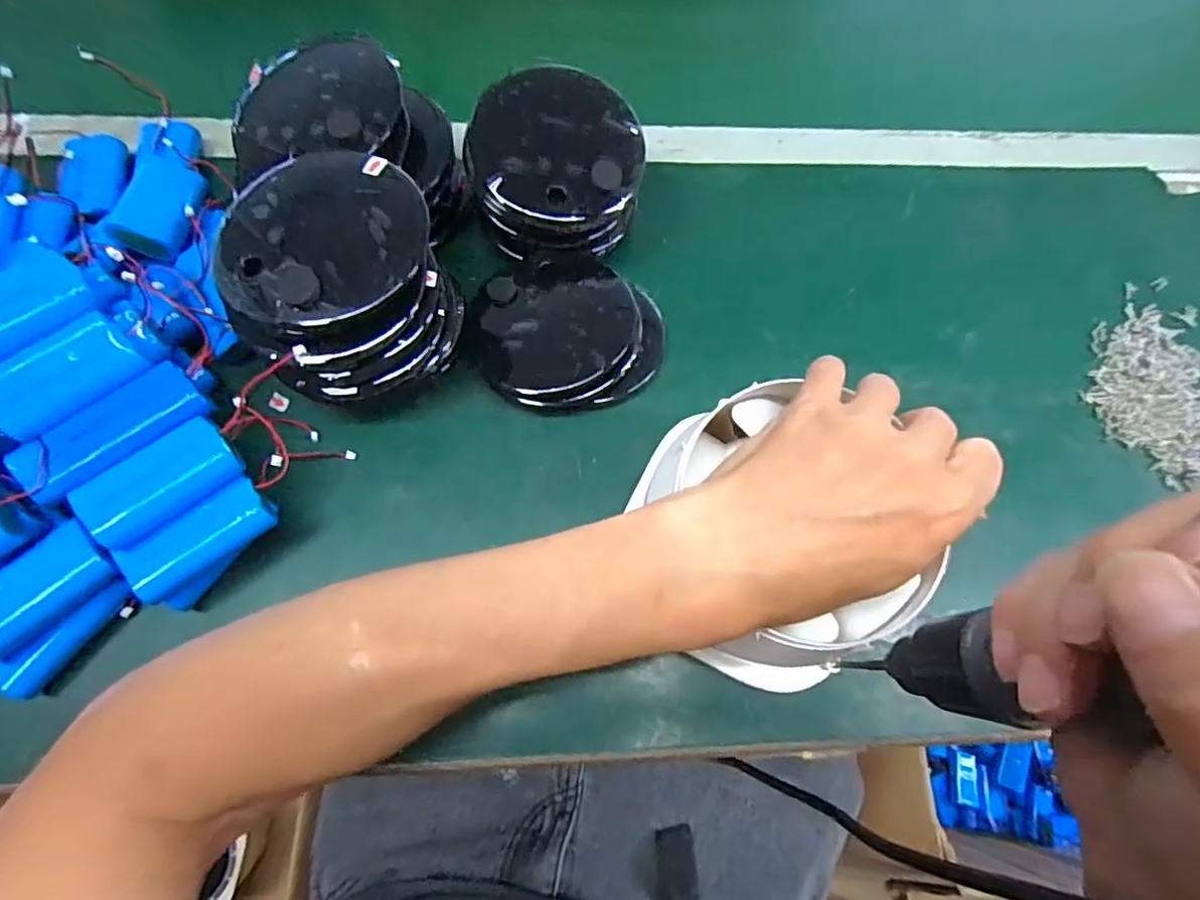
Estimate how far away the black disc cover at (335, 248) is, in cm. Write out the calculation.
Opposite edges: (215, 248), (431, 250)
Physical span ≈ 11.1 cm
Span in pixels = √((431 − 215)² + (250 − 248)²) = 216 px
Focal length ≈ 580 px
Distance from the camera = focal length × physical span ÷ span in pixels = 580 × 11.1 ÷ 216 = 29.8 cm
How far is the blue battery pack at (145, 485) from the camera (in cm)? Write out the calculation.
Opposite edges: (85, 529), (225, 442)
Physical span ≈ 7.9 cm
Span in pixels = √((225 − 85)² + (529 − 442)²) = 165 px
Distance from the camera = focal length × physical span ÷ span in pixels = 580 × 7.9 ÷ 165 = 27.8 cm
